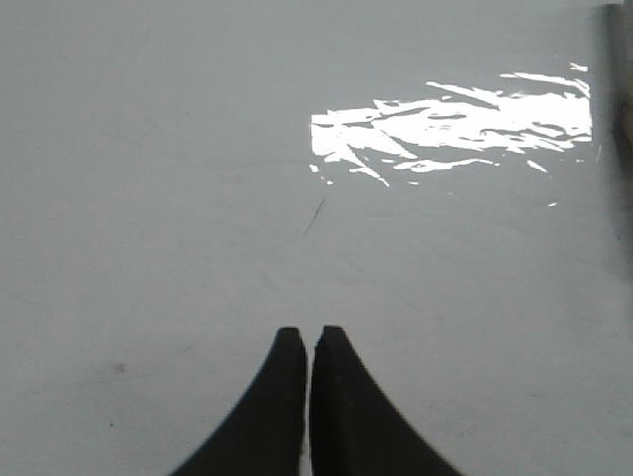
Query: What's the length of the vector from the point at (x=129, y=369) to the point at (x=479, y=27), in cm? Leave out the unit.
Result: 19.6
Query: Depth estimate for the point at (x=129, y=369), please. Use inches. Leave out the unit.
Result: 7.6
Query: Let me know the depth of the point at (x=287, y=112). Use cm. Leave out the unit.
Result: 22.7
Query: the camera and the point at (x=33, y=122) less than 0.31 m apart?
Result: Yes
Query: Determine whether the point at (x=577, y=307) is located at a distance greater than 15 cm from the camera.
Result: Yes
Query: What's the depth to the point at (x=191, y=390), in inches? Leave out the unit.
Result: 7.5
